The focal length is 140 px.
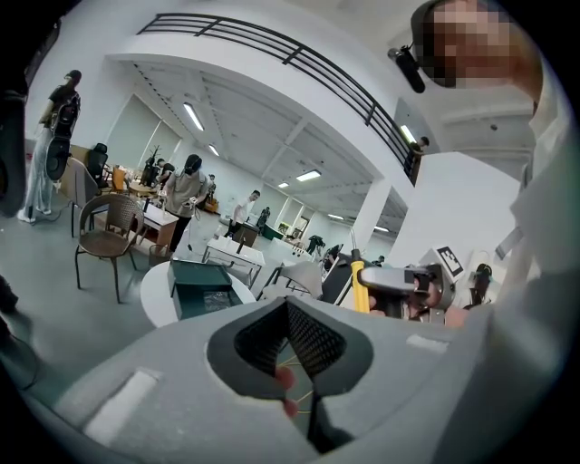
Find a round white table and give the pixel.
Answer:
(155, 300)

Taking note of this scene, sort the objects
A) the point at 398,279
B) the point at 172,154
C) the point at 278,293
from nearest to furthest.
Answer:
1. the point at 398,279
2. the point at 278,293
3. the point at 172,154

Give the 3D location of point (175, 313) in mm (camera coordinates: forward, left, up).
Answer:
(330, 363, -271)

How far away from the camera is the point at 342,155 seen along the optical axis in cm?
233.1

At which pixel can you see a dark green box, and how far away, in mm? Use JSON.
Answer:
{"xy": [202, 289], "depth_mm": 465}

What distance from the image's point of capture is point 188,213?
1667 millimetres

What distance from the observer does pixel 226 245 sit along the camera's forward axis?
148.4 cm

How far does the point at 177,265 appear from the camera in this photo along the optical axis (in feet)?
1.474

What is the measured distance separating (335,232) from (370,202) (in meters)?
3.589

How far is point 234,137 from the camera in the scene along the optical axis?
138.28 inches

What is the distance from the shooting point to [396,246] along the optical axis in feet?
7.115

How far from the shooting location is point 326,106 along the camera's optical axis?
1346 millimetres

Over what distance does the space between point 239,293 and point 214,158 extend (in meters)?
5.684

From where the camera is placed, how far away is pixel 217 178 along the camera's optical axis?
480.4 cm

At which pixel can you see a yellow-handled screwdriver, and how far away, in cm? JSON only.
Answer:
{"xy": [359, 287], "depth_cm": 16.5}

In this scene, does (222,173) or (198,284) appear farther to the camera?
(222,173)

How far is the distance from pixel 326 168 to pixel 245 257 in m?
2.820

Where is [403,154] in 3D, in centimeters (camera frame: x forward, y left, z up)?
(210.3, -241.7, 156.6)

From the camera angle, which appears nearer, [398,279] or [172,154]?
[398,279]

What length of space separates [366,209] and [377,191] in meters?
0.359
